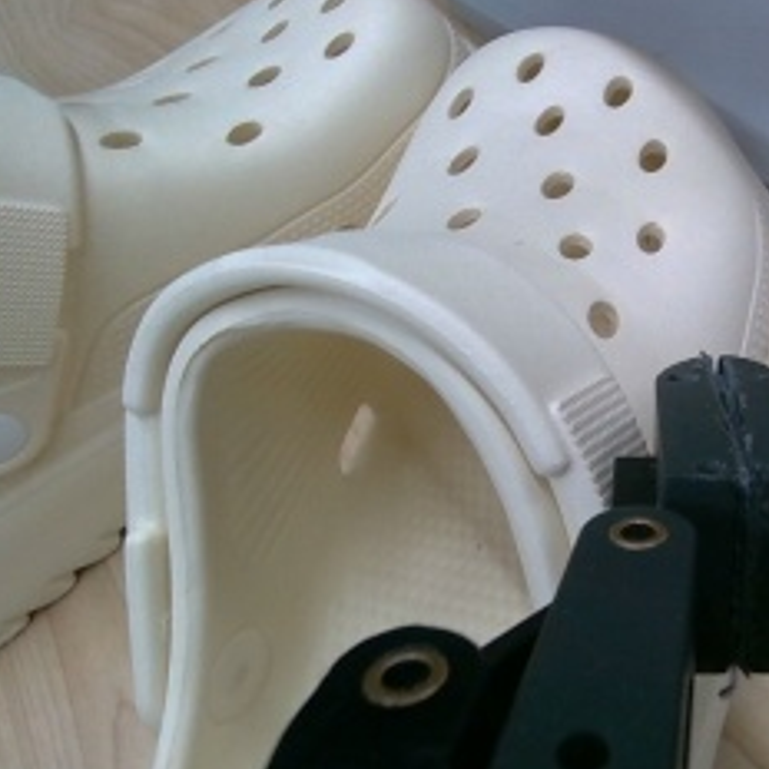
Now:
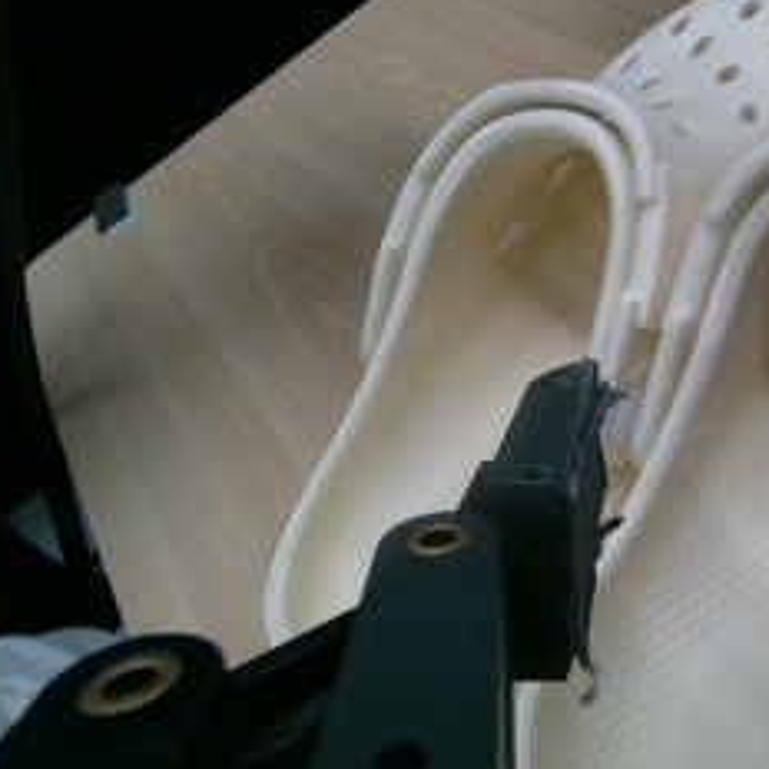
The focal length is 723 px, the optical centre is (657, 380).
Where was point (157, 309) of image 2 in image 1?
out of view
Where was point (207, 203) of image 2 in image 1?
out of view
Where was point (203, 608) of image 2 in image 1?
out of view
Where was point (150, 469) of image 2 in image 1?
out of view
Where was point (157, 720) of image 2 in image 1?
on the gripper
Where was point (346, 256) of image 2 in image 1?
hidden
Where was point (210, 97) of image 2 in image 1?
out of view
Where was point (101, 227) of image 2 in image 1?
out of view
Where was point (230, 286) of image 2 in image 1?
out of view
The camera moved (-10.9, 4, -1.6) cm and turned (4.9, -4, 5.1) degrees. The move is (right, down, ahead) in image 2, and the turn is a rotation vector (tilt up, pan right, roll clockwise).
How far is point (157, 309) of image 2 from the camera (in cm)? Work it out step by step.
Match in image 1: out of view, so can't triangulate
Estimated depth ≈ 36.3 cm
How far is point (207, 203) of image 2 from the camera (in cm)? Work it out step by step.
Match in image 1: out of view, so can't triangulate
Estimated depth ≈ 40.6 cm
